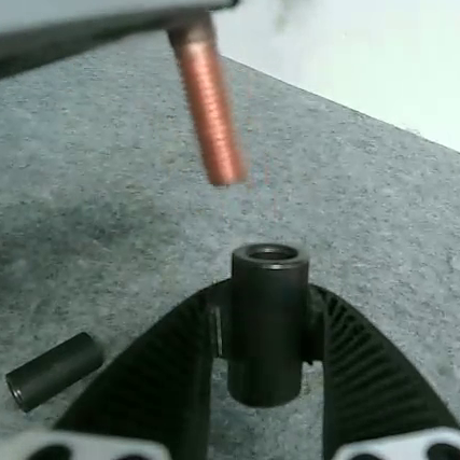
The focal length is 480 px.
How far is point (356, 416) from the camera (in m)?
0.084
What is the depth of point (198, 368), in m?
0.095
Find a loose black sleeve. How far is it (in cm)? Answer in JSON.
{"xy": [53, 371], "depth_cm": 20.2}
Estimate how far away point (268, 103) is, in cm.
48.1
